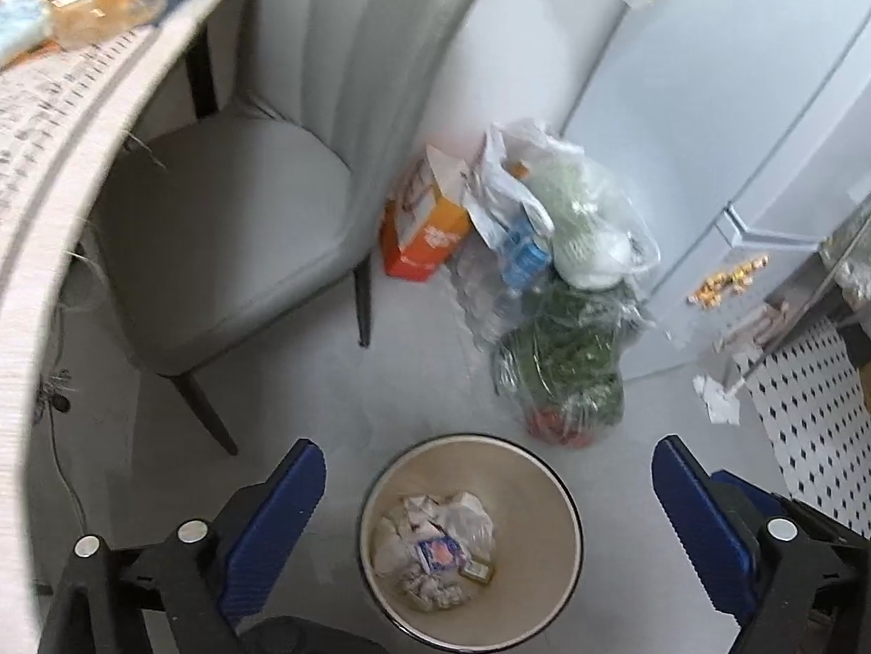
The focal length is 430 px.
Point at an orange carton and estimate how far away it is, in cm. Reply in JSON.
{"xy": [426, 224], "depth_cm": 91.4}
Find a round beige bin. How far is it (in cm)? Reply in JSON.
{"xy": [539, 536], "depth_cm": 49.8}
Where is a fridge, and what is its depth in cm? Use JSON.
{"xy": [748, 105], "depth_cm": 53.2}
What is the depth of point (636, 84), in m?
0.740
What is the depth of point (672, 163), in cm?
71.1
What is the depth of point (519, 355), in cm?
89.5
